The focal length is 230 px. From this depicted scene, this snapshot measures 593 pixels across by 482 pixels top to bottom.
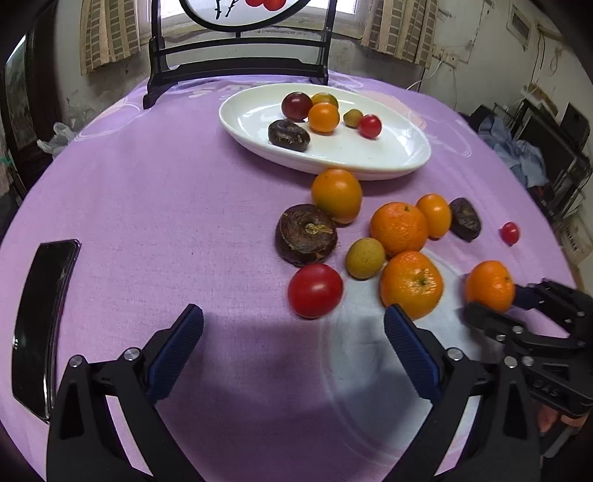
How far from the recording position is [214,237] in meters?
0.155

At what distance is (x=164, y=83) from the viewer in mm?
333

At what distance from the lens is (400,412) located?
0.096m

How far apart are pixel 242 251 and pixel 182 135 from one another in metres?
0.190

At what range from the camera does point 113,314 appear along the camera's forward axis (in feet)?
0.365

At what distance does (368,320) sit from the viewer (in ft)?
0.432

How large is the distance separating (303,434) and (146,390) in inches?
3.26

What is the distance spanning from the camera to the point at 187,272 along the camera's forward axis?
5.41 inches

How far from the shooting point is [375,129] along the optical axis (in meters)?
0.244

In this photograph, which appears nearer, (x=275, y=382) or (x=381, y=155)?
(x=275, y=382)

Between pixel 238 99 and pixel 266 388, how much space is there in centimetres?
31.3

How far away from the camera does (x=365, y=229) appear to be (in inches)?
6.86

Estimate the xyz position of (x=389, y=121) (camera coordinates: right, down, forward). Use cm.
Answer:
(14.5, -18.4, 28.4)

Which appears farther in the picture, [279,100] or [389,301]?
[279,100]

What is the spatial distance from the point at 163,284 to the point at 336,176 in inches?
5.49

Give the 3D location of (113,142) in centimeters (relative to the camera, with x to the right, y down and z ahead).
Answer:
(-24.8, -14.1, 21.9)

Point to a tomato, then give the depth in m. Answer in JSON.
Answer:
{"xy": [315, 290], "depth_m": 0.116}

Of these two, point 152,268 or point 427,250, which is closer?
point 152,268
